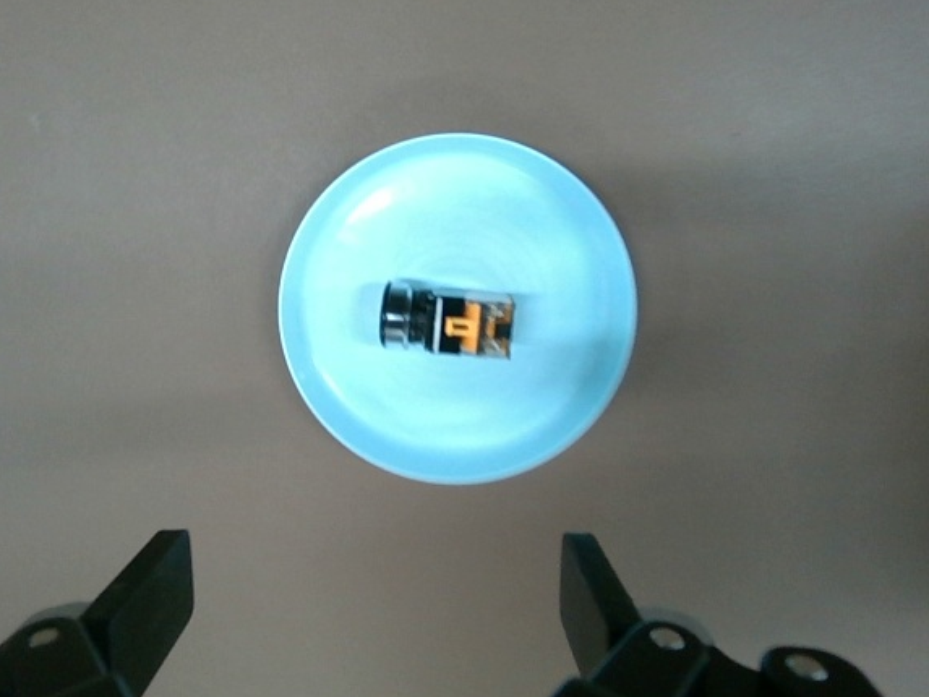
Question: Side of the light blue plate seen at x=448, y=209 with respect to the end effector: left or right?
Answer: Looks like right.

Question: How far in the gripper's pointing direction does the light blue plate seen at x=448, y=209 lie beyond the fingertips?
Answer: Approximately 6.8 in.

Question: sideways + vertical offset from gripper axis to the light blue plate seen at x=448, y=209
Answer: Go 1.1 in right and 4.3 in up.

